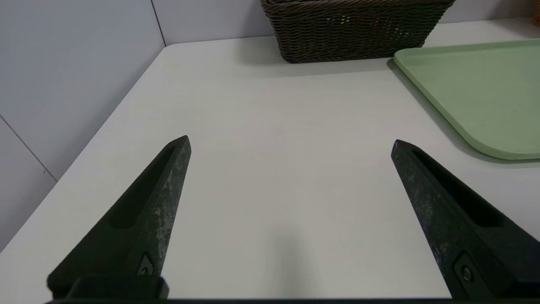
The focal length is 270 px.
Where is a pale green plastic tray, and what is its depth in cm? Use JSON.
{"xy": [477, 79], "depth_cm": 37.0}
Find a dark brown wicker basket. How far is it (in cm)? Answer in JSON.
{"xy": [329, 30], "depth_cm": 40.9}
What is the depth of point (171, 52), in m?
0.550
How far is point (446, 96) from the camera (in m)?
0.342
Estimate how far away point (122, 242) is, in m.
0.068
